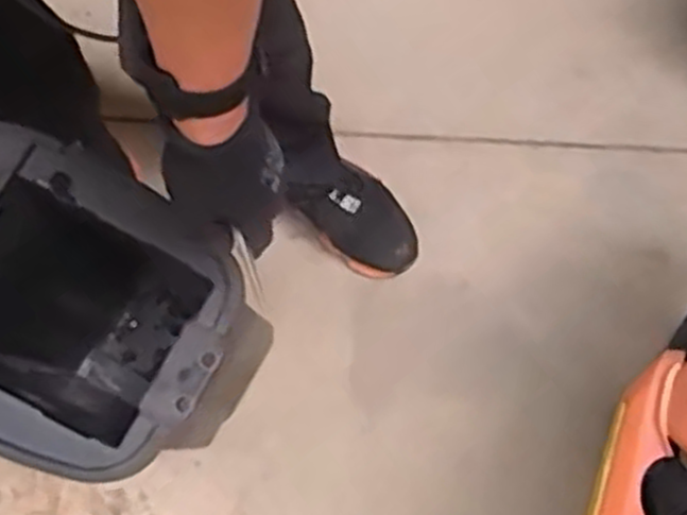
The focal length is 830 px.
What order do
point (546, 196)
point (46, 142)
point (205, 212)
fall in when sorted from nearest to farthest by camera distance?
point (205, 212) → point (46, 142) → point (546, 196)

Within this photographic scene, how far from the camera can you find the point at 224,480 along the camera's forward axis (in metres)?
1.04

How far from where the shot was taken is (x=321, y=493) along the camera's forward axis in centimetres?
102.7

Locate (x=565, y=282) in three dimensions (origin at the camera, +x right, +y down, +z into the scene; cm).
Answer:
(27.9, 3.2, 102.9)

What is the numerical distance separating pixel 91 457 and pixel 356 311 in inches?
16.09

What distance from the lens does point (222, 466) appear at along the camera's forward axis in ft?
3.38

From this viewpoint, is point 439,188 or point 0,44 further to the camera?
point 439,188

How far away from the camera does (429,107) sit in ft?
3.52

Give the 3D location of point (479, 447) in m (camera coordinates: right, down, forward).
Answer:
(0.165, 0.227, 1.006)

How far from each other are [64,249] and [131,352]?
20.5cm

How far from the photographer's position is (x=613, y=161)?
3.399 feet

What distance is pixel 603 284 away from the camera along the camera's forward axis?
1020 mm

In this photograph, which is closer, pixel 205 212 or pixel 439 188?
pixel 205 212

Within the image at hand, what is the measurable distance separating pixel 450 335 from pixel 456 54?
36.9 cm

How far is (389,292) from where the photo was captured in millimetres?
1060

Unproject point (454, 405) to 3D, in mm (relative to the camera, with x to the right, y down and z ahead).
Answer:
(138, 180, 1025)

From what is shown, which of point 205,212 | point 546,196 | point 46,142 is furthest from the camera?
point 546,196

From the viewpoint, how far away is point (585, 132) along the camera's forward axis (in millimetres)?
1049

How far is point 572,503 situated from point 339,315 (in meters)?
0.36

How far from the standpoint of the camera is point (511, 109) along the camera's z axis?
1067 millimetres

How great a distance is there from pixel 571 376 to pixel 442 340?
0.16m

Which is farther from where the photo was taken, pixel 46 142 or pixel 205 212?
pixel 46 142

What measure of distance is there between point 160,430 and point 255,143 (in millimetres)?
303
